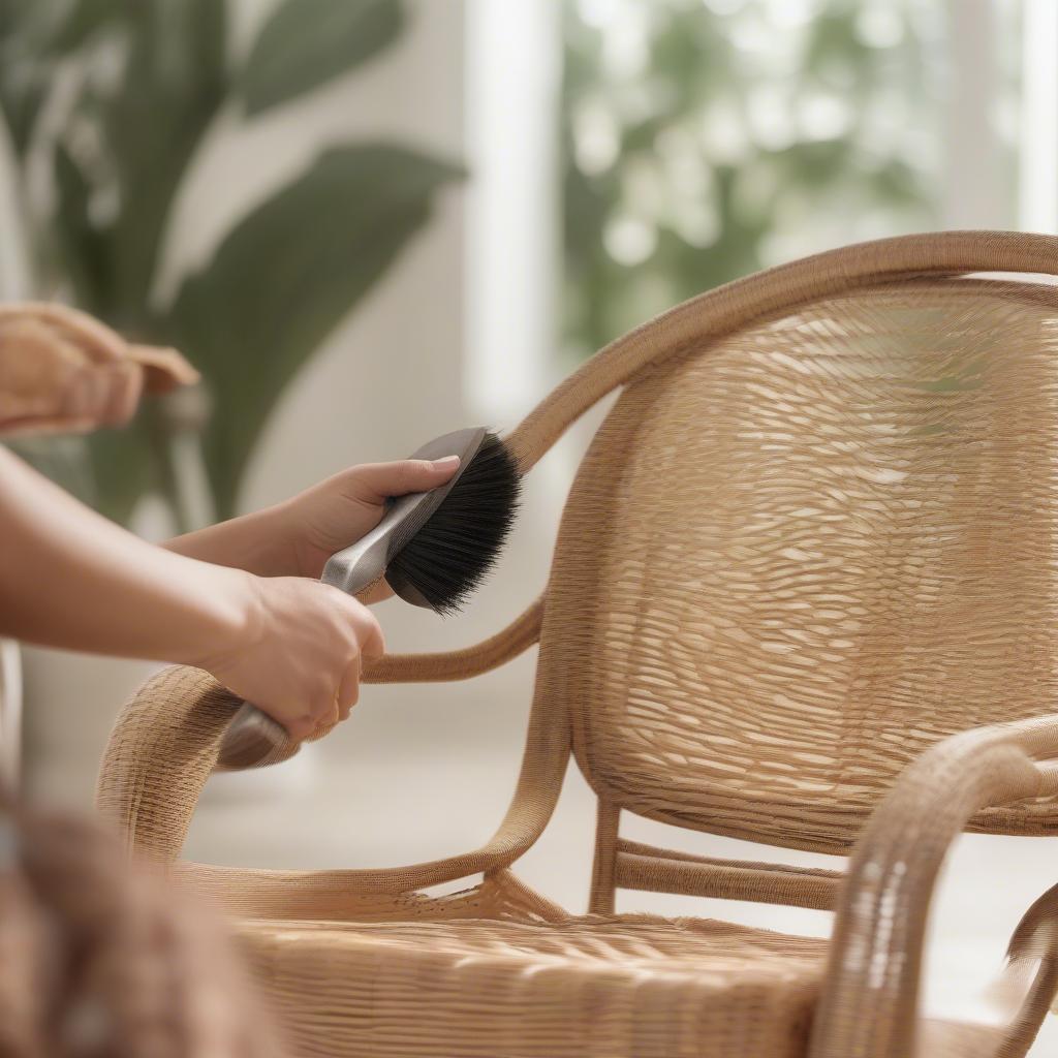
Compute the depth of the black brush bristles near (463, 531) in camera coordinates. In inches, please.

50.2

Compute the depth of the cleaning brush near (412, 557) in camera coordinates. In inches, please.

49.5

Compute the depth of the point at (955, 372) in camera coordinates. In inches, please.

54.4

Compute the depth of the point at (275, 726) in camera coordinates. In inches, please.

41.2

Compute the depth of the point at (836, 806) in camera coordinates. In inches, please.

52.3

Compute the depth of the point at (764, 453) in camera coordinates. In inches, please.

56.2

